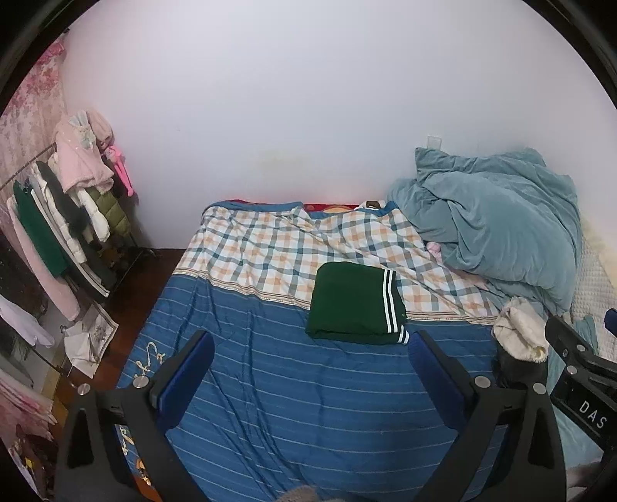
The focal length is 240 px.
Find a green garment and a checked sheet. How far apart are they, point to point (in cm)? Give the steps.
Green garment: at (353, 303), depth ≈ 78.5 cm
Checked sheet: at (278, 247), depth ≈ 103.3 cm
Difference across the image ≈ 35.1 cm
Depth difference = 103.3 - 78.5 = 24.8 cm
Straight-line distance = sqrt(difference across the image^2 + depth difference^2) = sqrt(35.1^2 + 24.8^2) = 43.0 cm
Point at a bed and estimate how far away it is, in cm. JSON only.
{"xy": [309, 406], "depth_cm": 57.8}
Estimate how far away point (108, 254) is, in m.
1.413
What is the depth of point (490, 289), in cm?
74.2
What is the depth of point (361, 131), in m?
0.966
